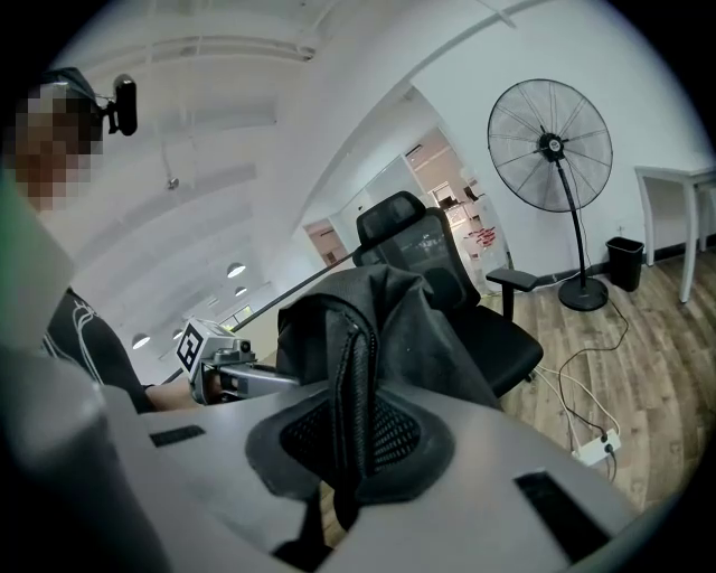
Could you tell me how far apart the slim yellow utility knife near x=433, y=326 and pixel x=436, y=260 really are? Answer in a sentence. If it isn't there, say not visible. not visible
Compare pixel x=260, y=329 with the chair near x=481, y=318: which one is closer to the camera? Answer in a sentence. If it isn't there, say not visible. Looking at pixel x=260, y=329 and the chair near x=481, y=318, what sits nearer the lens is the chair near x=481, y=318.
